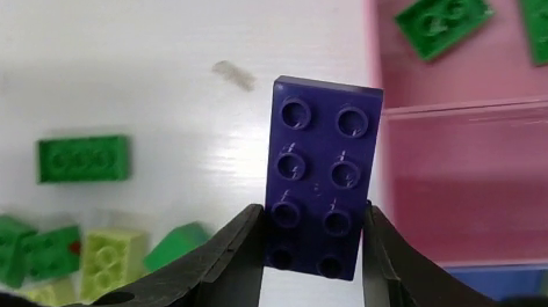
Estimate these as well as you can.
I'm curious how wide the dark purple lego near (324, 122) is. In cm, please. 3.0 cm
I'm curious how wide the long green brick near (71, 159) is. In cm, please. 3.0 cm
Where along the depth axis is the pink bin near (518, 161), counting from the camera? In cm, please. 27.3 cm
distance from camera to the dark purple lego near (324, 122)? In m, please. 0.131 m
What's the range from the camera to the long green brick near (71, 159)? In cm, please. 31.0 cm
